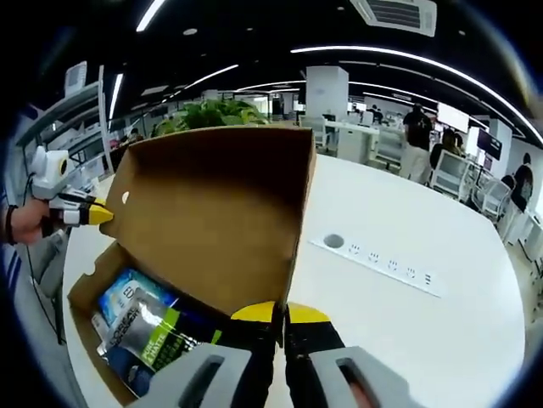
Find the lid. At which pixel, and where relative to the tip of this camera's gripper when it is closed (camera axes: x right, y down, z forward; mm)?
(216, 212), offset (-77, -60, 52)

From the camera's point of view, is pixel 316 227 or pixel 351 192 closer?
pixel 316 227

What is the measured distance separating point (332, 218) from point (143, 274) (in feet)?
1.300

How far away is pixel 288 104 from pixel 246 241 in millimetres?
5825

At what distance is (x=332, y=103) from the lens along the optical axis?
4.254 m

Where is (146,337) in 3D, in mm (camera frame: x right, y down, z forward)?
(-141, 126, 118)

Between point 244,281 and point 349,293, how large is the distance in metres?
0.177

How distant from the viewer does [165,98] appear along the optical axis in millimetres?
3874

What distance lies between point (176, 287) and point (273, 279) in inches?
4.45

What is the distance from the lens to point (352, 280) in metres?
0.266

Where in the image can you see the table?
(424, 340)

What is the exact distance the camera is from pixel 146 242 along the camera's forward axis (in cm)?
18.8

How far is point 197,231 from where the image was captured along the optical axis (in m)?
0.178

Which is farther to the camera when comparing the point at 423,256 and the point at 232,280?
the point at 423,256

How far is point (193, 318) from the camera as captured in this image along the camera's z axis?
15.2cm

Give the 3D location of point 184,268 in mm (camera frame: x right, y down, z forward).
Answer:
(-101, 53, 166)

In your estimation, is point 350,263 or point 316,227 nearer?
point 350,263

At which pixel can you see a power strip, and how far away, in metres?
(386, 265), 0.284 metres

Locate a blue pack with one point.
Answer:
[123,293]

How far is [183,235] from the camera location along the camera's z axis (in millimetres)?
180

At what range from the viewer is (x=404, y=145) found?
1.903 m
